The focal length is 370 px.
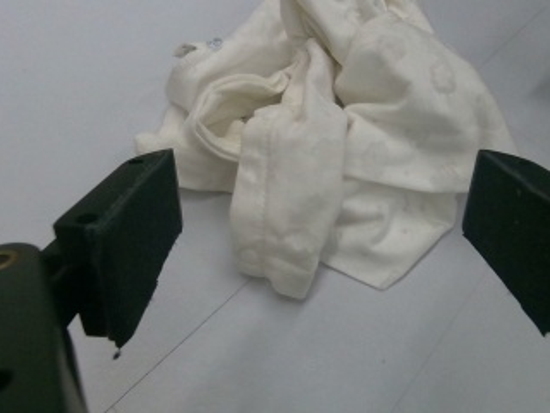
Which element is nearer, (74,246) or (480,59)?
(74,246)

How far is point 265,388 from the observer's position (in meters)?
0.17

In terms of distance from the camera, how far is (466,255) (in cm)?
21.3

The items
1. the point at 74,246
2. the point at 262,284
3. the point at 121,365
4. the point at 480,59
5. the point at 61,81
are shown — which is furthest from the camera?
the point at 480,59

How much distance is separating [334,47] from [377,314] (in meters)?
0.14

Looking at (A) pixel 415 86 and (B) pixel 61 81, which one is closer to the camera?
(A) pixel 415 86

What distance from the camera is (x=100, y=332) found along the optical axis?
7.6cm

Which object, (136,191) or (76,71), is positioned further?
(76,71)

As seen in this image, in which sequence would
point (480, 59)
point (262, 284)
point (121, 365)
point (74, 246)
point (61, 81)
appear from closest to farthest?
point (74, 246) → point (121, 365) → point (262, 284) → point (61, 81) → point (480, 59)

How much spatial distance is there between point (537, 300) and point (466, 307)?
13.6cm

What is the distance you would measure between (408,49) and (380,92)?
2.6 cm

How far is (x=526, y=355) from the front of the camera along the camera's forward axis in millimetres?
187

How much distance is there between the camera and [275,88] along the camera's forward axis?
21.7 centimetres

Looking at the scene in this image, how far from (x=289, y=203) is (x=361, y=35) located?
9.9 cm

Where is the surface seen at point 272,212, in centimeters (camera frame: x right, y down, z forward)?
(-0.1, 0.3, 17.8)

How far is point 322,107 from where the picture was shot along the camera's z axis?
18.1 centimetres

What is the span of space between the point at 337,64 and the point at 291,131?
0.207ft

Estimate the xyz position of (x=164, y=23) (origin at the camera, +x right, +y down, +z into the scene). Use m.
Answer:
(-0.085, -0.142, 0.293)

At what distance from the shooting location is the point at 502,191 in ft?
0.28

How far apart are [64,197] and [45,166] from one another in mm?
26

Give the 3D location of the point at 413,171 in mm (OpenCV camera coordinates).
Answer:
(74, -19, 193)

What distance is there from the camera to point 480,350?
0.611 feet

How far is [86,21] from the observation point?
286 millimetres
